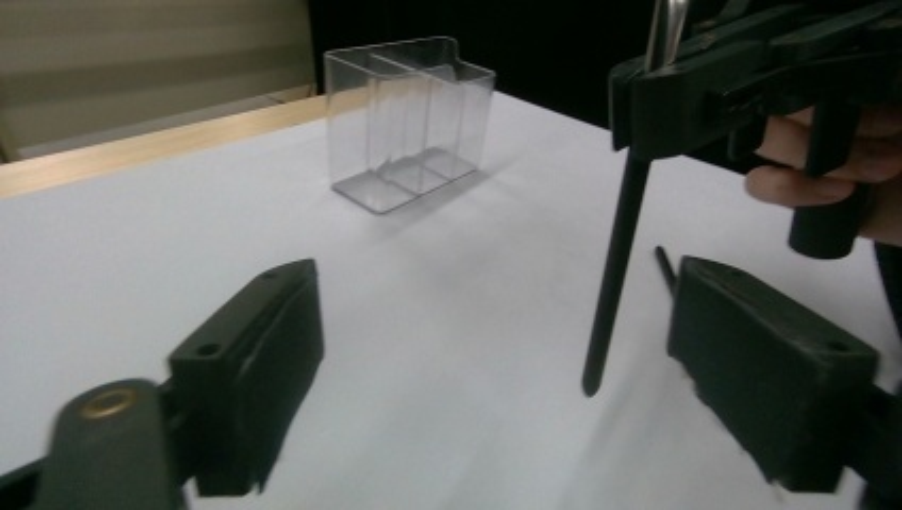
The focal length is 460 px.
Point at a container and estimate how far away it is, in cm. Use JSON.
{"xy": [411, 122], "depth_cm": 31.2}
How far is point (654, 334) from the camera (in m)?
0.271
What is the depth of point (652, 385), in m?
0.240
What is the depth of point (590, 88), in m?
0.868
